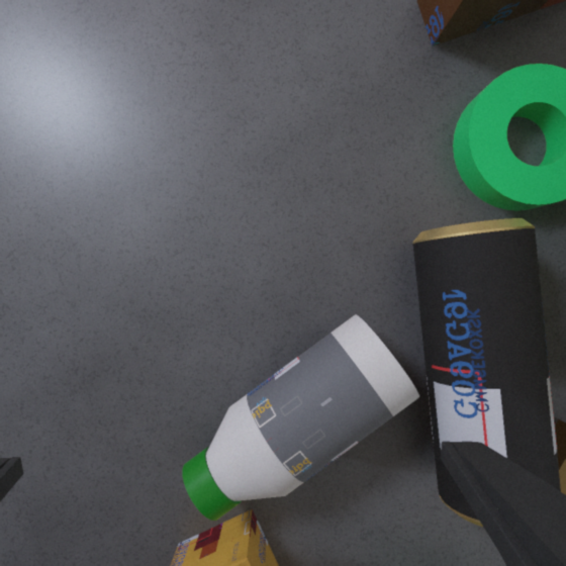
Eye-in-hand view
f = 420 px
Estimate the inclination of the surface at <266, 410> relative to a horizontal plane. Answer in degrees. 44
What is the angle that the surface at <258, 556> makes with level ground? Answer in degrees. 90
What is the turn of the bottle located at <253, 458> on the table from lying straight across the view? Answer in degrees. 36
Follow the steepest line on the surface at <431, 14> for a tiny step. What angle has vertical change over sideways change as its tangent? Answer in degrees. 90
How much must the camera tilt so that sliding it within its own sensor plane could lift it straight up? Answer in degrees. 89
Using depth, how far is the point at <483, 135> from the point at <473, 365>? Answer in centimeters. 11
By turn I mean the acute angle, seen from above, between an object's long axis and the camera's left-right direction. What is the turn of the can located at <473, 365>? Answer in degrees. 84
